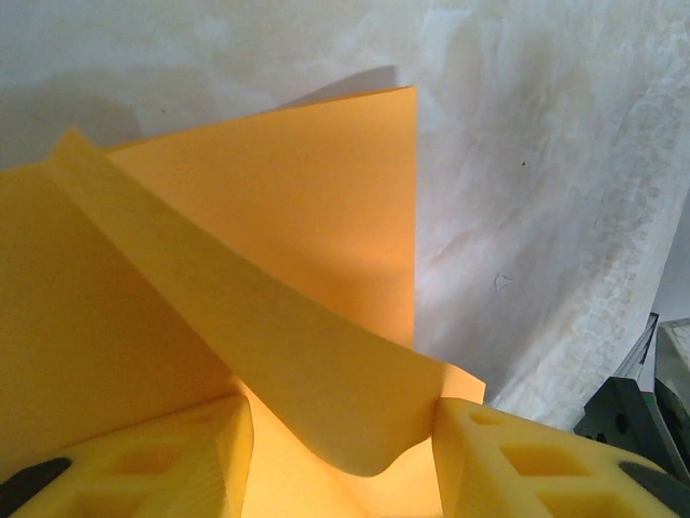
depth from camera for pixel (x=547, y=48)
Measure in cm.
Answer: The camera is 14.5 cm from pixel (x=547, y=48).
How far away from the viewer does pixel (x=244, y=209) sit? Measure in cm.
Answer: I'd say 7.7 cm.
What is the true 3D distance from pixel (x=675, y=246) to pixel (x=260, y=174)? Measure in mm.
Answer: I'd say 639 mm.
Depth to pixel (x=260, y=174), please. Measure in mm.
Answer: The depth is 78 mm.
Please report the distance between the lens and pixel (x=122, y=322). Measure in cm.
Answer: 6.7 cm or so.
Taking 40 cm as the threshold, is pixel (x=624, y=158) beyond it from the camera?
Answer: no
